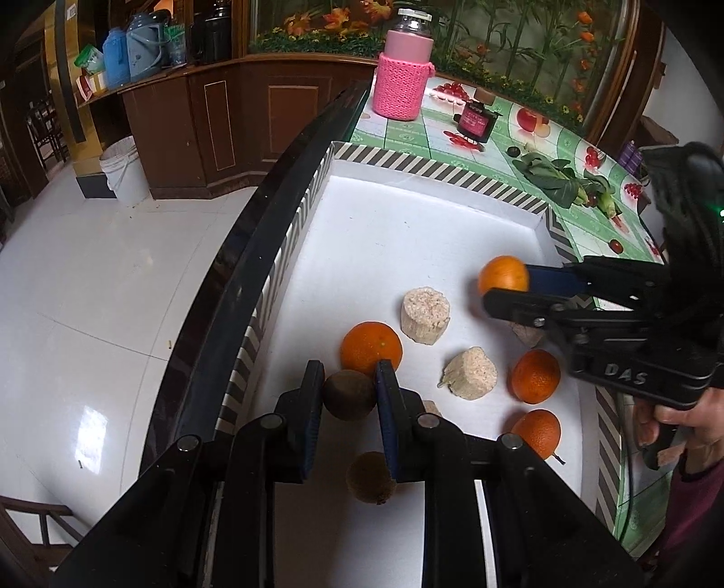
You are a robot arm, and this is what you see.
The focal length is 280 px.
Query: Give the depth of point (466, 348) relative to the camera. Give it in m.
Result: ~0.160 m
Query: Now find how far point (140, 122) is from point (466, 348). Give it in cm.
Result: ~157.9 cm
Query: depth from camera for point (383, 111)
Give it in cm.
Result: ~35.4 cm
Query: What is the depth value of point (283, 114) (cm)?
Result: ~107.7 cm
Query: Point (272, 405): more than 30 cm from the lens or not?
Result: nope
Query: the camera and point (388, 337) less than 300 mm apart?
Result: yep
